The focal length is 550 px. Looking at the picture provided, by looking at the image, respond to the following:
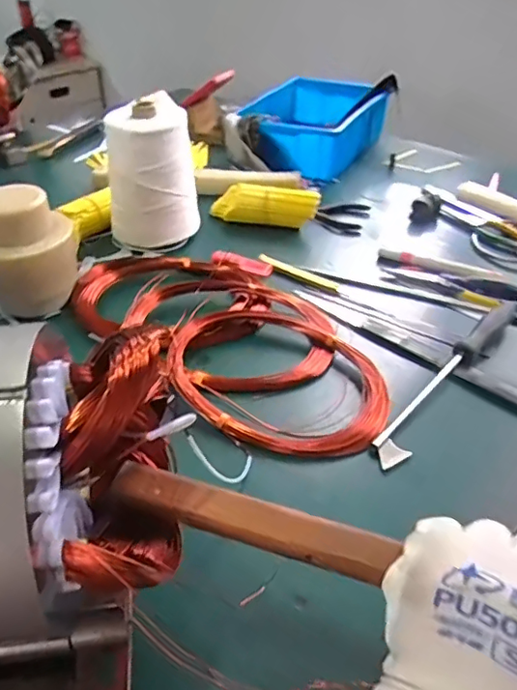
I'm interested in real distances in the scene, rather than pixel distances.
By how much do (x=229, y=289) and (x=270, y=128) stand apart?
0.42m

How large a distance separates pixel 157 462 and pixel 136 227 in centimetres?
46.3

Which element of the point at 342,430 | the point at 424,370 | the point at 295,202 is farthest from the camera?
the point at 295,202

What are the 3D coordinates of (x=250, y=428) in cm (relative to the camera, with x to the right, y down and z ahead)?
(-0.7, 7.1, 46.8)

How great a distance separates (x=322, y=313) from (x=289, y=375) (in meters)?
0.10

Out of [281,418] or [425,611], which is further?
[281,418]

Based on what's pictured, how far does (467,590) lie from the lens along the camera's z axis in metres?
0.25

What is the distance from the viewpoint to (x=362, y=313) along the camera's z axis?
622mm

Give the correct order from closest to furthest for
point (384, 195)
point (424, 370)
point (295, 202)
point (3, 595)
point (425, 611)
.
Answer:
point (3, 595)
point (425, 611)
point (424, 370)
point (295, 202)
point (384, 195)

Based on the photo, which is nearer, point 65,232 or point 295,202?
point 65,232

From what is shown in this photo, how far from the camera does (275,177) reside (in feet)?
2.85

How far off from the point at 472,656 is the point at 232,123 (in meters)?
0.85

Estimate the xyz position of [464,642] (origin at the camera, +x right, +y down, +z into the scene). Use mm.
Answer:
(88, 128, 246)

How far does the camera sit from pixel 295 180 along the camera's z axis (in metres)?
0.88

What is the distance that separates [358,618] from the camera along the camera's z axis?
347 millimetres

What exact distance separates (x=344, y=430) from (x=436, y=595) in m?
0.23

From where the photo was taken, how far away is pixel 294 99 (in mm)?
1161

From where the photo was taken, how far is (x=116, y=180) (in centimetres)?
69.2

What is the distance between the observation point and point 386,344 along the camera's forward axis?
0.57 metres

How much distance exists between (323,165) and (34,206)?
518 mm

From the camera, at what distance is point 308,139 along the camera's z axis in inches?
34.96

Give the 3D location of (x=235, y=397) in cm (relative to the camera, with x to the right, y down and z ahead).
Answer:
(-2.2, 4.8, 50.2)

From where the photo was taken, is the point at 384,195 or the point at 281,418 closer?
the point at 281,418
